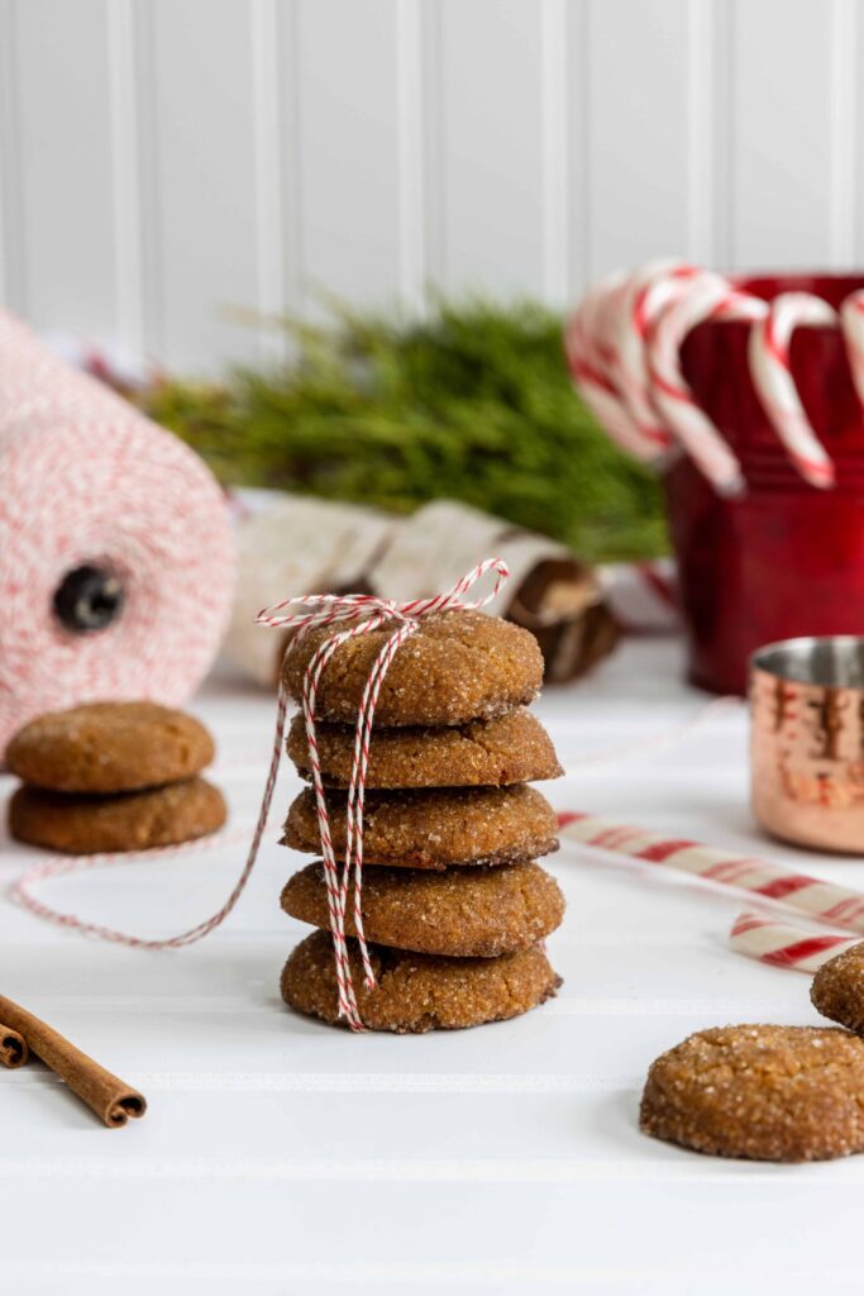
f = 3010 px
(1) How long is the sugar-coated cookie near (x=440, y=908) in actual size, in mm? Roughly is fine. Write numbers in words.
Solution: Fifty-four millimetres.
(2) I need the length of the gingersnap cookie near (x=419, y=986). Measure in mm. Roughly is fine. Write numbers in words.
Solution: Fifty-three millimetres.
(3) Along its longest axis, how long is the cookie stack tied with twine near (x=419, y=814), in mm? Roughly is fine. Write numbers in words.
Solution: Eighty-two millimetres.
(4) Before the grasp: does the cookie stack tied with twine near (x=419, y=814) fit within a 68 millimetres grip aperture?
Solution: Yes.
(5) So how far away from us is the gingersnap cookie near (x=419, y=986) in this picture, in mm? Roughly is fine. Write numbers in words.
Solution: Five hundred eighty-one millimetres.
